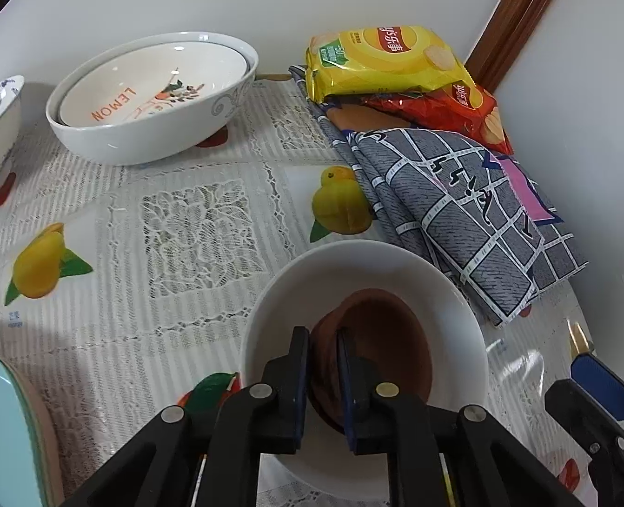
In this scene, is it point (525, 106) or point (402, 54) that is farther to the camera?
point (525, 106)

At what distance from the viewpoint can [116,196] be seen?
0.589 ft

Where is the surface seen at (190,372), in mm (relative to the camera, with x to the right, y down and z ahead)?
(-69, 66, 142)

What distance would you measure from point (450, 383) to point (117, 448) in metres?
0.192

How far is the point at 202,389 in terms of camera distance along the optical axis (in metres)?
0.139

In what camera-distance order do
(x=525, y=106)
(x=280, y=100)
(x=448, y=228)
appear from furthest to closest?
(x=525, y=106)
(x=280, y=100)
(x=448, y=228)

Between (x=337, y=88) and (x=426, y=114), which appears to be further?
(x=426, y=114)

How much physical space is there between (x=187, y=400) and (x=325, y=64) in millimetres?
308

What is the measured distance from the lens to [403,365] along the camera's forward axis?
12.9 centimetres

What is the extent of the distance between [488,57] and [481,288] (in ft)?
1.582

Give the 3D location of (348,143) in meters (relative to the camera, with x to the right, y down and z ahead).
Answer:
(0.034, -0.106, 0.258)

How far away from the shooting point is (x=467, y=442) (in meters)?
0.053

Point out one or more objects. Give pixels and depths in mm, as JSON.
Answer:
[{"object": "brown bowl", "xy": [388, 334], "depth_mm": 131}, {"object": "smaller dish marked LEMON", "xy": [154, 83], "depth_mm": 236}, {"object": "large white bowl", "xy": [140, 134], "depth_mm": 151}]

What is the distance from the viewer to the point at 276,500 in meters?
0.115

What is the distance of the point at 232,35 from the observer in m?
0.266

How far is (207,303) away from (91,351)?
85mm

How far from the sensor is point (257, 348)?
11.0 centimetres

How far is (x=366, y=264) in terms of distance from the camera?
0.144 m
